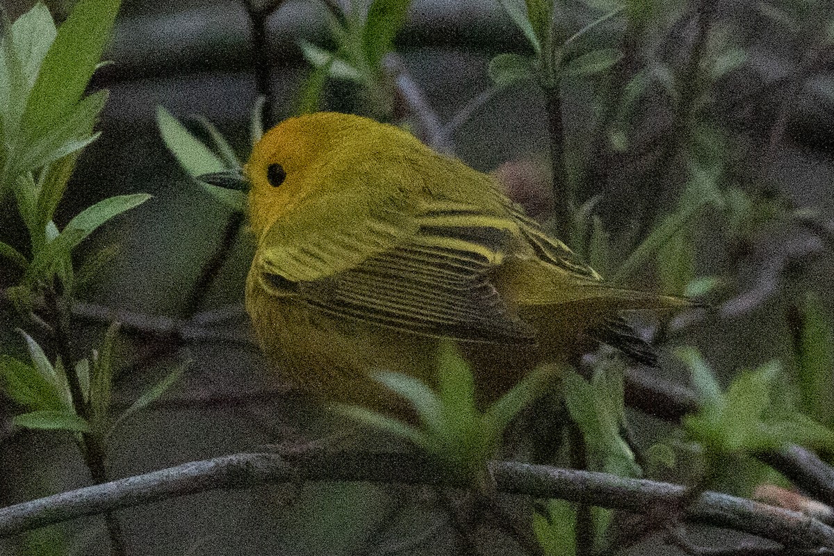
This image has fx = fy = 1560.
the plant stem located at (558, 161) further than 70 cm from cam
(yes/no)
Answer:
No.
What distance separates point (302, 462) from the camera, in centimetres?
Answer:
33.8 cm.
The bird located at (408, 268) — depth, in centimetres?
Answer:
36.3 cm.
Give me the range from the camera to the green leaf located at (657, 241). Measure in centimetres.
Answer:
34.7 cm.
distance camera point (351, 157)
Measure in centimetres.
Answer:
39.5 cm.
Give the depth of point (576, 297) relative to the camera. Measure in centimetres.
Answer:
33.9 cm.
